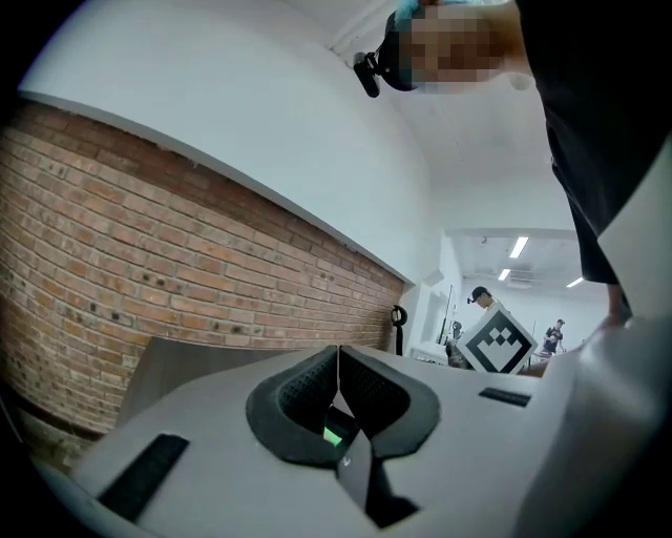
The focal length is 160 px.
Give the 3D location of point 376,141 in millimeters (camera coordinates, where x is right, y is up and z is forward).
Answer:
(289, 959, 994)

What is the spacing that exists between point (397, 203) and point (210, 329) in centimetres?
145.7

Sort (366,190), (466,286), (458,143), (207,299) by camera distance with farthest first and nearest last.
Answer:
(466,286) → (458,143) → (366,190) → (207,299)

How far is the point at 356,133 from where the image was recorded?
83.7 centimetres

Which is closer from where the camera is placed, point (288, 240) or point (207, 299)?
point (207, 299)

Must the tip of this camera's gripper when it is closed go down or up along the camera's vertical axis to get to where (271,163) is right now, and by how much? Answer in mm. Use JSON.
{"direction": "up", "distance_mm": 460}

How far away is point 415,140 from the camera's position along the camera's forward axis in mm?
1607

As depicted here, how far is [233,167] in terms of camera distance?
1.425 ft

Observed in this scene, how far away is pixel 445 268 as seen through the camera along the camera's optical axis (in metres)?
1.747

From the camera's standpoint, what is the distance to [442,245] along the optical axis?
1614 millimetres

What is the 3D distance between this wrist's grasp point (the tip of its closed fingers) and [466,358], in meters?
0.118

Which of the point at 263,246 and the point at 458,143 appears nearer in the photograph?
the point at 263,246

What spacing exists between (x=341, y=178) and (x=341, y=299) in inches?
29.15

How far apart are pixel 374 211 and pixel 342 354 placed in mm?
1020

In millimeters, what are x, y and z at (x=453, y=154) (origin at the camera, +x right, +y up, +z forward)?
(1599, 1579, 1642)

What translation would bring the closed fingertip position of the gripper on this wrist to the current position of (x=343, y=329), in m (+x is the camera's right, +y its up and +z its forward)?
(0.032, -0.378, 0.964)

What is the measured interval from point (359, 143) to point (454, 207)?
60.81 inches

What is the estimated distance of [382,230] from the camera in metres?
1.075

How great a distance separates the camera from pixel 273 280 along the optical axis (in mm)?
715

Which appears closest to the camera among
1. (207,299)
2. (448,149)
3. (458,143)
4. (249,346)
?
(207,299)

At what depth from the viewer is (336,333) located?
1.027 m

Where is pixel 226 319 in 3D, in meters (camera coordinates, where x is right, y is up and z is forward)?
(-0.470, -0.218, 0.570)

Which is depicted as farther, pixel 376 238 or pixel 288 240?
pixel 376 238

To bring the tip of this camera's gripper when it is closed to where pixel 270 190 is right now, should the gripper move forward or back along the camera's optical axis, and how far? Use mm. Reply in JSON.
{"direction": "forward", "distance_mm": 442}

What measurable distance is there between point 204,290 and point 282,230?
0.432 m

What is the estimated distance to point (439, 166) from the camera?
1.916 metres

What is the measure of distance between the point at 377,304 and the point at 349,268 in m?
0.511
